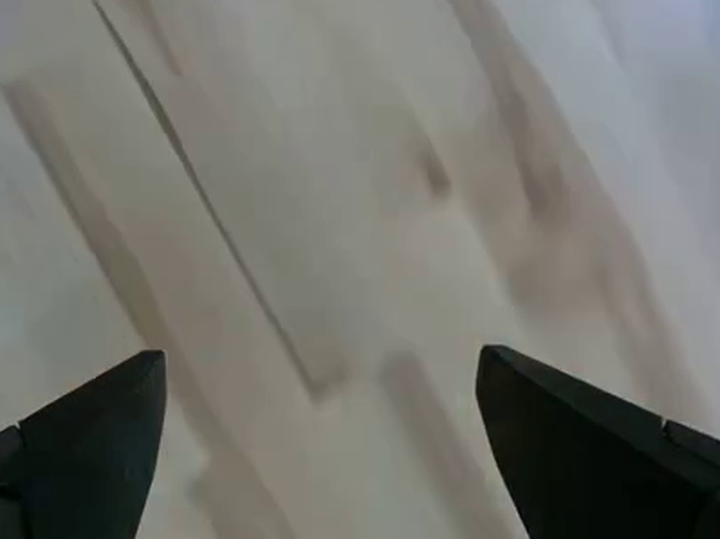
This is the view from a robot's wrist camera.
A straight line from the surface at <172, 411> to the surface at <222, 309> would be 4.2 cm long.
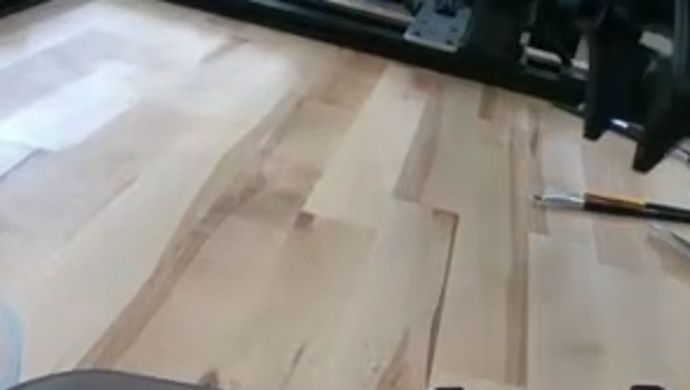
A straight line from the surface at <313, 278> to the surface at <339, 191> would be 10.0 cm long.
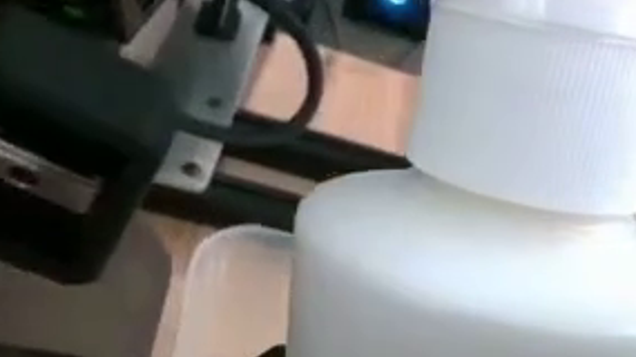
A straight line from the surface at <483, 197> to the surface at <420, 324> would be 1.7 cm long.
